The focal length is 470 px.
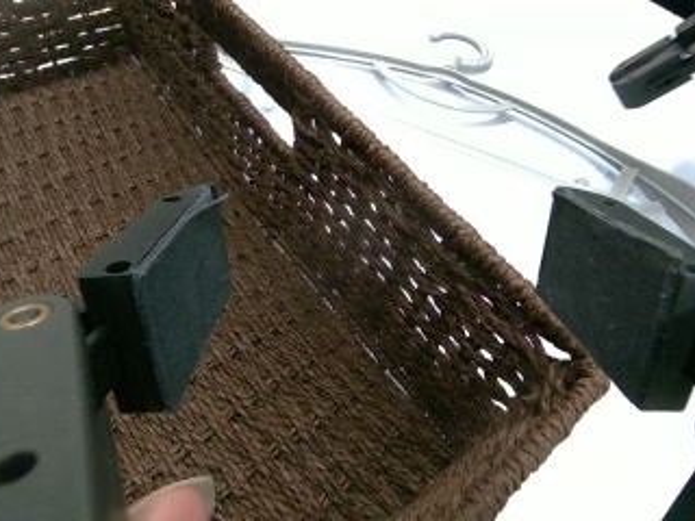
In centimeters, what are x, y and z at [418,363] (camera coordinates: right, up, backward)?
(3.2, -4.7, -21.3)

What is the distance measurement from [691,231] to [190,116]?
363 millimetres

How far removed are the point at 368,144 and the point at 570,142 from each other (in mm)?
275

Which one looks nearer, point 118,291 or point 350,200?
point 118,291

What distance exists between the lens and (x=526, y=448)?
113 millimetres

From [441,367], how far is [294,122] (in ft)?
0.40

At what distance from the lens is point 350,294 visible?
23.6 centimetres

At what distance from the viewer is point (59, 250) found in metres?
0.26

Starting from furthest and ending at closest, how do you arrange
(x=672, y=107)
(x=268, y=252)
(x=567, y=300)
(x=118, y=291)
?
(x=672, y=107) → (x=268, y=252) → (x=567, y=300) → (x=118, y=291)

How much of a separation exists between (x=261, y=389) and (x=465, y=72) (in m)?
0.33

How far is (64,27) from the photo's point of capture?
322 millimetres

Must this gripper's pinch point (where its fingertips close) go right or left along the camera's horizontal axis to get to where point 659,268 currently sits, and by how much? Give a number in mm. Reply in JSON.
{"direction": "right", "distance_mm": 44}

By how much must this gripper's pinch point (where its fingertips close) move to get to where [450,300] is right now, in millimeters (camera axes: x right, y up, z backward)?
(30, -19, -61)

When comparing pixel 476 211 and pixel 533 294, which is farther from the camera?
pixel 476 211

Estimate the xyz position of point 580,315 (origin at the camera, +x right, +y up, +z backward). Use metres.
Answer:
(0.049, -0.012, -0.097)

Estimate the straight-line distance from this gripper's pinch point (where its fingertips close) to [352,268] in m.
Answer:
0.11

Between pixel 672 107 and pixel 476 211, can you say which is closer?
pixel 476 211

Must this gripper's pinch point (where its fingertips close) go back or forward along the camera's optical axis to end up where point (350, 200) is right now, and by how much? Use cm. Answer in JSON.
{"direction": "forward", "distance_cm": 8.8}

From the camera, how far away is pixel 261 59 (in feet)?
0.66

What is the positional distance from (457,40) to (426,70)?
0.224 ft

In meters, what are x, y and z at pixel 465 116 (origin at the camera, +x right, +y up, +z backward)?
(0.095, 0.116, -0.374)

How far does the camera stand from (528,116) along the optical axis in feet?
1.27

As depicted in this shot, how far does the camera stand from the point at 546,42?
0.46 metres

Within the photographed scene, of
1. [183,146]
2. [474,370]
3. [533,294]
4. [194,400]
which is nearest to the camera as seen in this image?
[533,294]

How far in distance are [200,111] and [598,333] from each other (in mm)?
268

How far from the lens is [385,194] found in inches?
6.81

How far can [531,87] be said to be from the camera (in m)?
0.41
